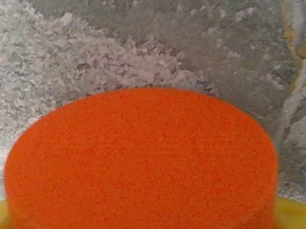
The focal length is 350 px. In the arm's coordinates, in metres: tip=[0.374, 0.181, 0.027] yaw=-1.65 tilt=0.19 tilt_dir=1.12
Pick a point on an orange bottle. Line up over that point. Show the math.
Orange bottle: at (143, 170)
Going straight down, the gripper lands at: (145, 182)
Error right in the image ~ 0.004 m
Error up in the image ~ 0.024 m
Image right, in the arm's axes = (cos(yaw), sin(yaw)) = (cos(-1.65), sin(-1.65)) = (-0.079, -0.997)
Image up, in the arm's axes = (-sin(yaw), cos(yaw)) = (0.997, -0.079)
Move = error right * image right + error up * image up = 0.004 * (-0.079, -0.997) + 0.024 * (0.997, -0.079) = (0.024, -0.006) m
New position = tip + move = (0.374, 0.181) + (0.024, -0.006) = (0.398, 0.175) m
Distance to move = sqrt(0.024**2 + (-0.006)**2) = 0.025 m
Lined up already (within 0.02 m)? 0.025 >= 0.02, so no
